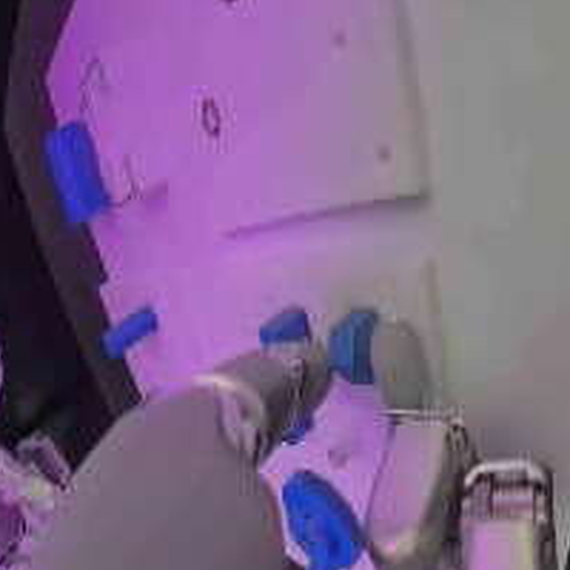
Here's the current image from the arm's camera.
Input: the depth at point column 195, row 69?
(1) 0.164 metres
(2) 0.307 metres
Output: 1
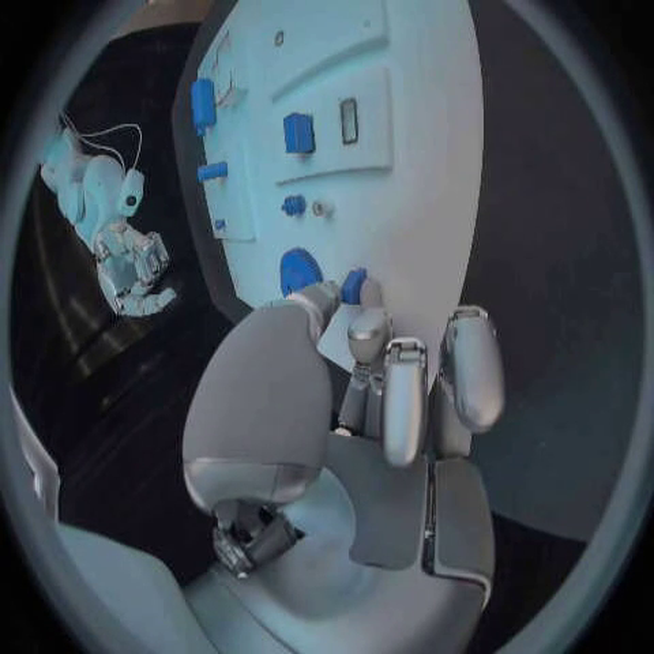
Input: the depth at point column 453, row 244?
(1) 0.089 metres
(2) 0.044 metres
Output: 1
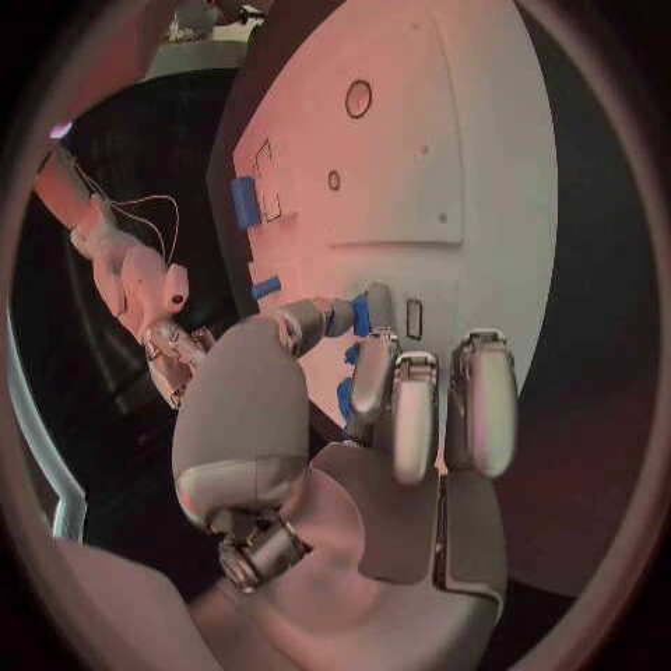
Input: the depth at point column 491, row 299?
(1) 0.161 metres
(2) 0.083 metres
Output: 2
